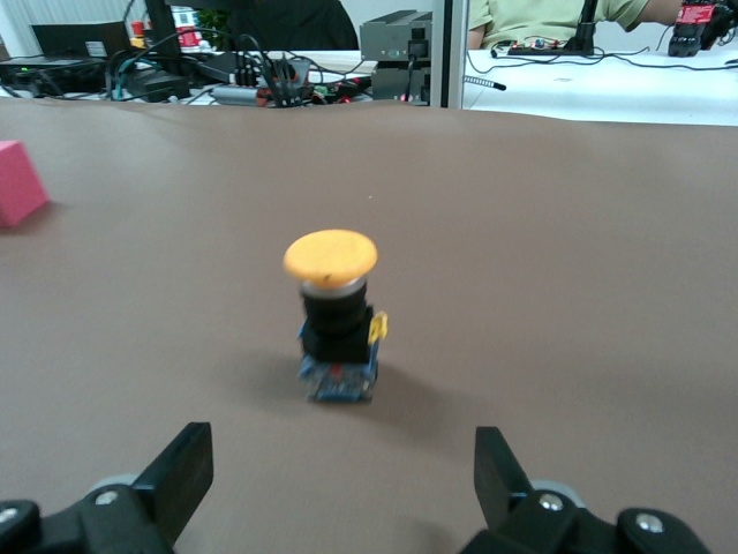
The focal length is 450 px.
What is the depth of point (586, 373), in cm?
22.3
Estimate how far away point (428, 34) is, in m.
0.650
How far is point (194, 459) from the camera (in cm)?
13.6
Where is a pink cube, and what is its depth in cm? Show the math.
Pixel: (21, 189)
Opposite edges: (24, 148), (24, 218)
Apparent span = 218 - 148 = 70 px
Real span ≈ 6.5 cm
Depth = focal length · real span / apparent span = 450 · 6.5 / 70 = 41.8 cm
